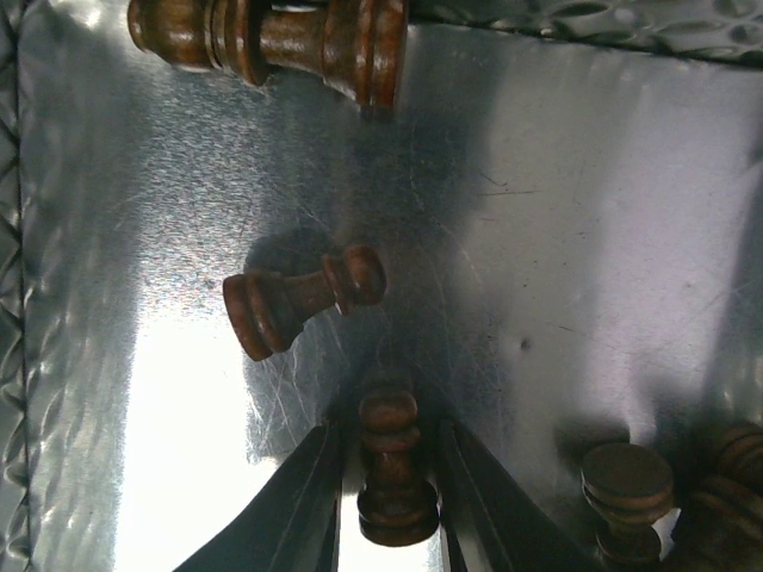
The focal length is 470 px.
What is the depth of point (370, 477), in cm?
9.3
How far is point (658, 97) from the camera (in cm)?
8.4
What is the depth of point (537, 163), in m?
0.09
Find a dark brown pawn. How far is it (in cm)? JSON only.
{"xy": [268, 304], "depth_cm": 7.8}
